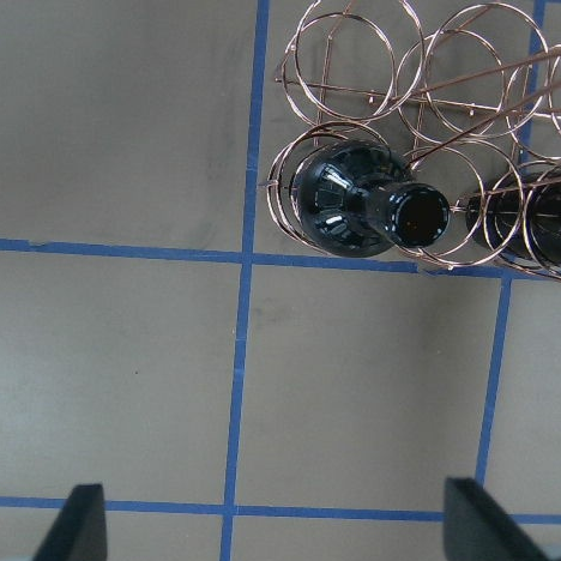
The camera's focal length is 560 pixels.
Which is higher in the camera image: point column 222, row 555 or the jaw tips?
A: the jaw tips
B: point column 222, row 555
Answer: A
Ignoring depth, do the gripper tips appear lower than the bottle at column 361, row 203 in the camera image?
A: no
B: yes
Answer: B
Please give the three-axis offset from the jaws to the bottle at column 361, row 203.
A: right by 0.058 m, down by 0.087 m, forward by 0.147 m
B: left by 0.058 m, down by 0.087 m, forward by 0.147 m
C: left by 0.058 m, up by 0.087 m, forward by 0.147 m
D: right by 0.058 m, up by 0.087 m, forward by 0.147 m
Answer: D
